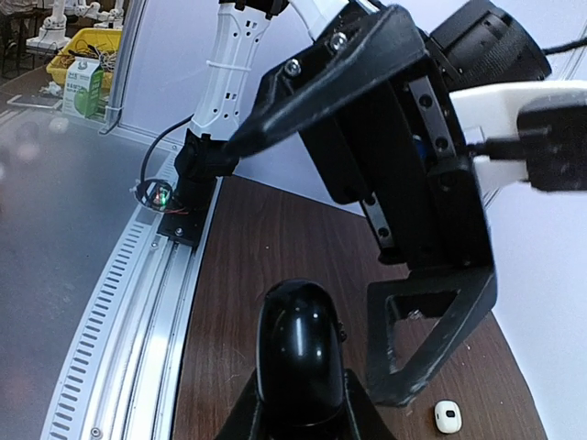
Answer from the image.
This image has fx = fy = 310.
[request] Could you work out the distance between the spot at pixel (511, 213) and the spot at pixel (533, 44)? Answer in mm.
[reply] 766
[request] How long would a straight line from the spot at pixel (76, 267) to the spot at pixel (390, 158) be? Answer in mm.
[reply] 397
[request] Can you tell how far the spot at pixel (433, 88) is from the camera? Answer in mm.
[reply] 111
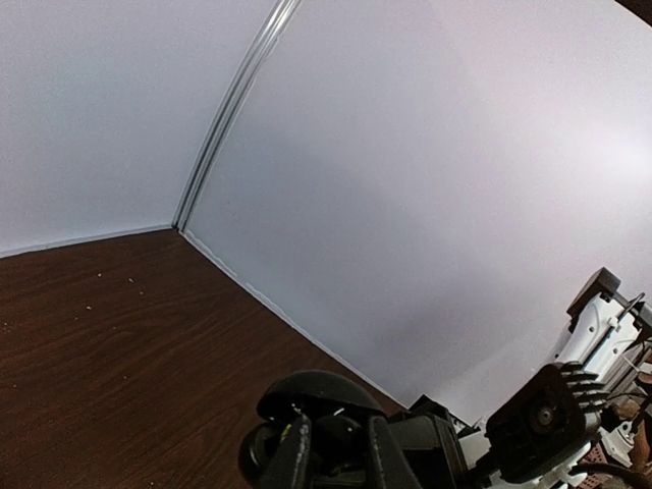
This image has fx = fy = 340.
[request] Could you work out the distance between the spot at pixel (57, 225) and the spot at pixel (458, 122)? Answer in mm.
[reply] 758
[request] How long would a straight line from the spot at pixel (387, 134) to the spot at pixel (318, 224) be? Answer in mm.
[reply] 226
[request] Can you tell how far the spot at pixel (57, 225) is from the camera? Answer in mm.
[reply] 477
